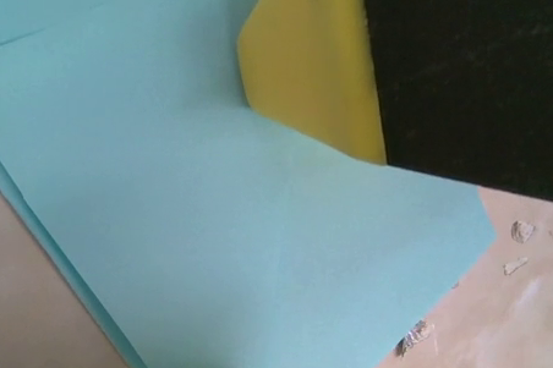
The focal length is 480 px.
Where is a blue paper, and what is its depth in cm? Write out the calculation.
Location: (255, 258)
Edge pixels: (98, 8), (376, 362)
Apparent span = √((376 − 98)² + (362 − 8)²) = 450 px
Real span ≈ 9.3 cm
Depth = focal length × real span / apparent span = 480 × 9.3 / 450 = 9.9 cm
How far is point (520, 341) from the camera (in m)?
0.134
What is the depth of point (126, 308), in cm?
8.6
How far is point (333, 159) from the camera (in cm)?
10.6
